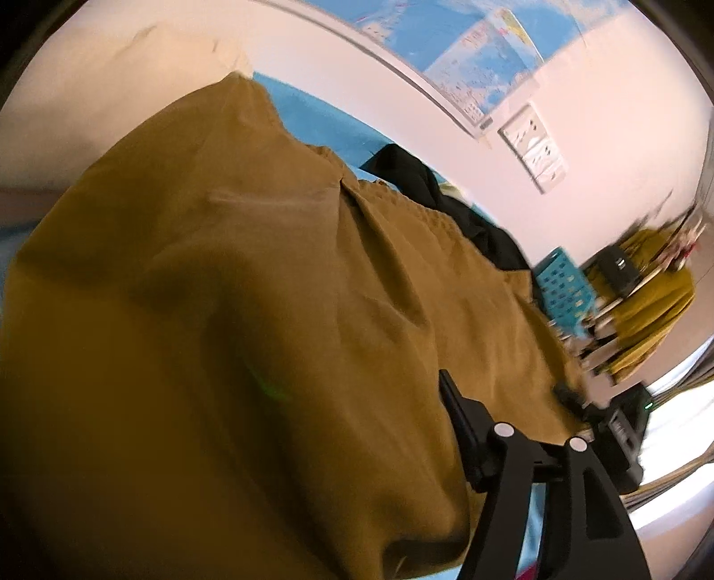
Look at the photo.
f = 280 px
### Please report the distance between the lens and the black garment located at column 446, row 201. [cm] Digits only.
34

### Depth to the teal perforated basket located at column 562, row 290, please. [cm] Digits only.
69

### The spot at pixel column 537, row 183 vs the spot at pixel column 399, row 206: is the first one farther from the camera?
yes

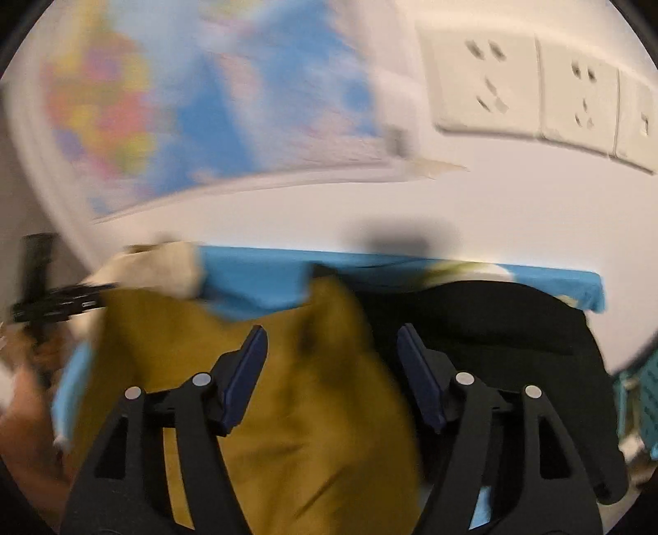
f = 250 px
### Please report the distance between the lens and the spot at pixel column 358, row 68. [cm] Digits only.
14

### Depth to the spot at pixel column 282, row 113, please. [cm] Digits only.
19

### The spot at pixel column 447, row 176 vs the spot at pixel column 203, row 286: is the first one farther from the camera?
no

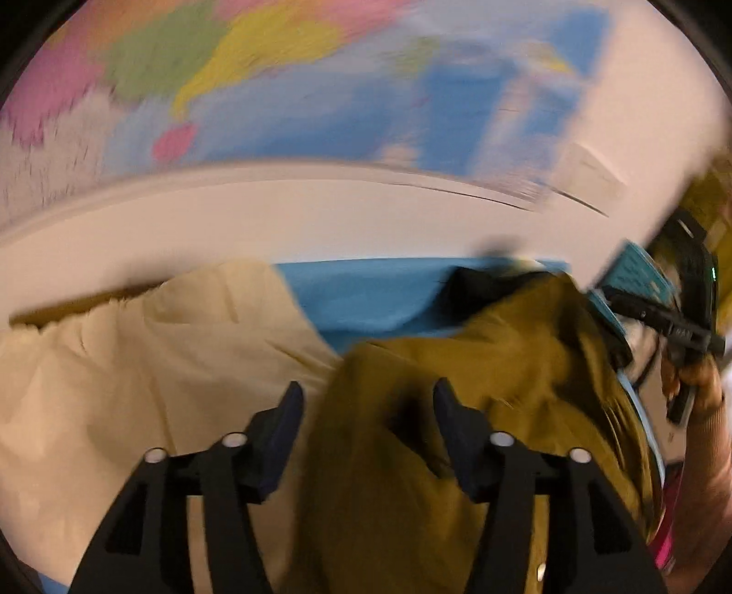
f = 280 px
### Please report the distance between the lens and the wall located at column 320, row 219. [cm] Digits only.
27

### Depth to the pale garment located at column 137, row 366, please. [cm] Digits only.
16

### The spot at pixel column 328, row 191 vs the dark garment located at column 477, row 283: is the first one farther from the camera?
no

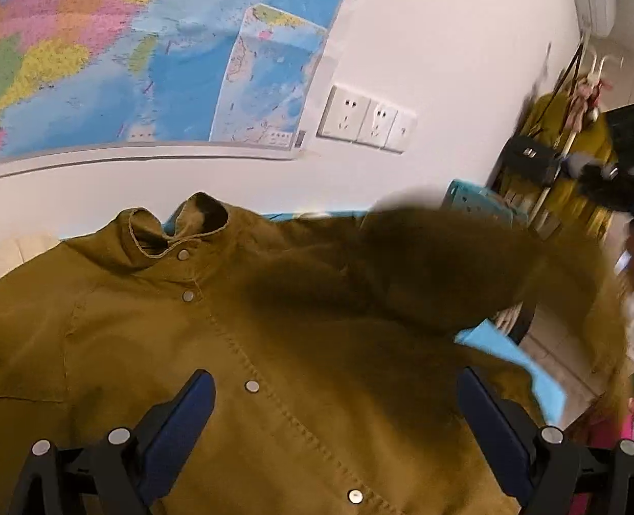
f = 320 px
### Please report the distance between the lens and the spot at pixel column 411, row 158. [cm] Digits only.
64

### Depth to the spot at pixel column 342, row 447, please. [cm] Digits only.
20

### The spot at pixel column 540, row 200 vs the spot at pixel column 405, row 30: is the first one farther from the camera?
yes

